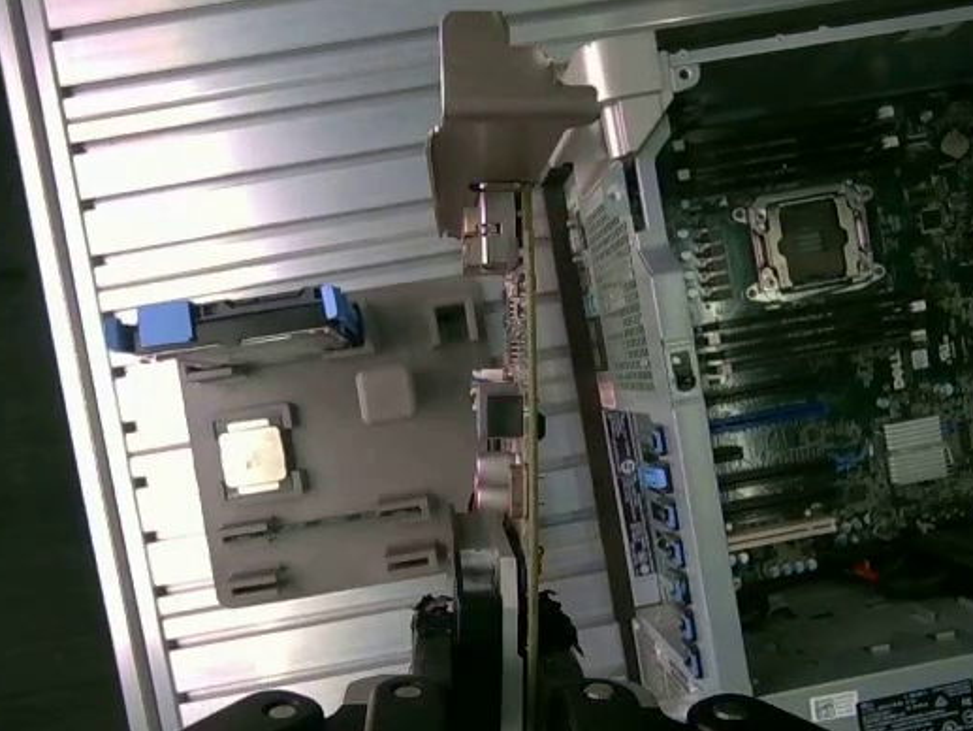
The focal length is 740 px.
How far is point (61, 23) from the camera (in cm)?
52.3
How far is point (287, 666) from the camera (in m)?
0.541
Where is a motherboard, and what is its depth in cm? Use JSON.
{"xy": [844, 253], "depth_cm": 51.9}
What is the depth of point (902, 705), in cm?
38.6
